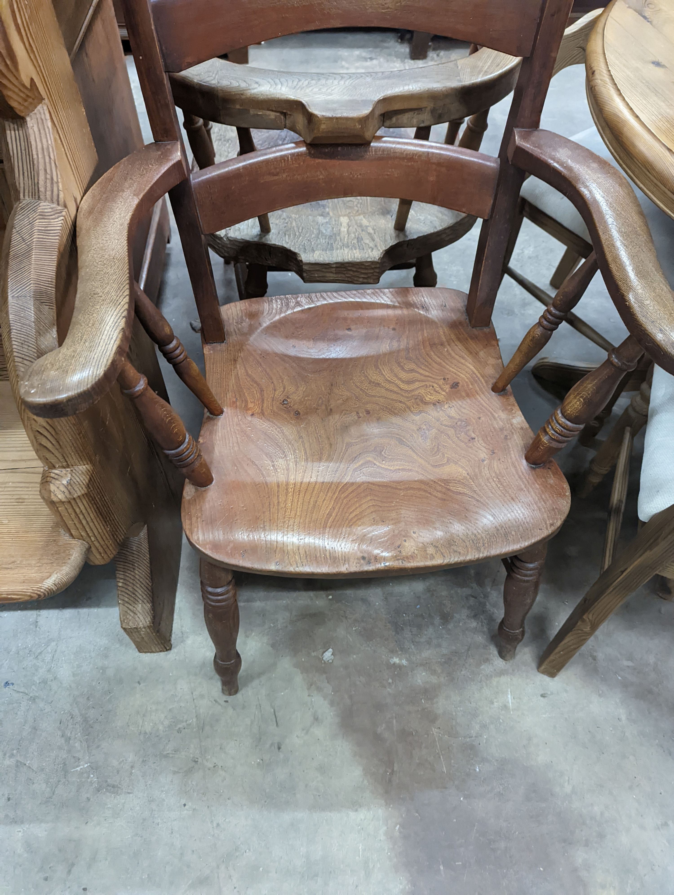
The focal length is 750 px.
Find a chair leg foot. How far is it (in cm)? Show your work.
Position in the image: (221, 622)
Edges: (212, 563), (232, 695)
Apparent size = √((232 − 212)² + (695 − 563)²) = 134 px
Real size ≈ 19.2 cm
Distance = focal length × real size ÷ apparent size = 750 × 19.2 ÷ 134 = 107.5 cm
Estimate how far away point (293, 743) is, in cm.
122.0
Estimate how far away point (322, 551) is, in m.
0.93
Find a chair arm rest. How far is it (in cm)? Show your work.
Position in the image: (101, 284)
Edges: (53, 416), (149, 145)
Apparent size = √((149 − 53)² + (416 − 145)²) = 288 px
Real size ≈ 29.7 cm
Distance = focal length × real size ÷ apparent size = 750 × 29.7 ÷ 288 = 77.3 cm
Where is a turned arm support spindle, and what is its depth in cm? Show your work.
Position in the image: (549, 322)
Edges: (497, 392), (595, 258)
Apparent size = √((595 − 497)² + (392 − 258)²) = 166 px
Real size ≈ 22.4 cm
Distance = focal length × real size ÷ apparent size = 750 × 22.4 ÷ 166 = 101.2 cm
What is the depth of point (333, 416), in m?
1.06
